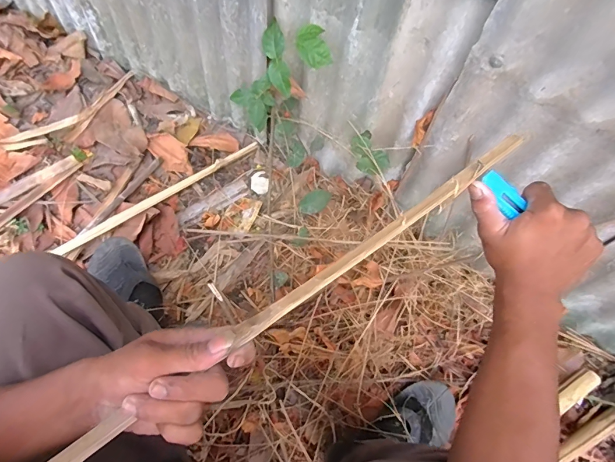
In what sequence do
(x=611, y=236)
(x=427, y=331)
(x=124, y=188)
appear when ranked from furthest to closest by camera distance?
(x=124, y=188) > (x=427, y=331) > (x=611, y=236)

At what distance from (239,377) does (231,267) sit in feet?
0.81

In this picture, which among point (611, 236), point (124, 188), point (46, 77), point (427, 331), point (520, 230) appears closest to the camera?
point (520, 230)

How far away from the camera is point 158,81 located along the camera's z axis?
3.531ft

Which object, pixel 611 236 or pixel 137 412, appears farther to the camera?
pixel 611 236

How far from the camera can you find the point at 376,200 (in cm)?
89.1

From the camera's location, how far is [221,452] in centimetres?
68.5

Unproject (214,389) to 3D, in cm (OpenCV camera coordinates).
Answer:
(-6.7, 11.5, 26.3)

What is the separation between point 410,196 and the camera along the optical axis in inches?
33.76

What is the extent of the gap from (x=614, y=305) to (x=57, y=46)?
1580mm

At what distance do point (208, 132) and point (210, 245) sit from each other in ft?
1.05

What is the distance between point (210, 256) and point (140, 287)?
180 millimetres

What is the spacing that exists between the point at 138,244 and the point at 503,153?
75.1 centimetres

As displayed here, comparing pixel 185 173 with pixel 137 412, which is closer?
pixel 137 412

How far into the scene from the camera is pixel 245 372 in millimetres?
747

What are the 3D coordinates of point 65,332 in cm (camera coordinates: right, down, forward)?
(-26.1, 10.9, 38.6)

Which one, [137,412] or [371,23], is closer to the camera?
[137,412]

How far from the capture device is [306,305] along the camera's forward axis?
0.80 m

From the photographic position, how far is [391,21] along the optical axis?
0.67 m

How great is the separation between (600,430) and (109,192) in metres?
1.17

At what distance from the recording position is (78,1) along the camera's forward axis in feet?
3.41

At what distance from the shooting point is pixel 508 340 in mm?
348

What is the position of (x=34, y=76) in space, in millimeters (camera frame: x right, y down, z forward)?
(-814, -455, 1120)
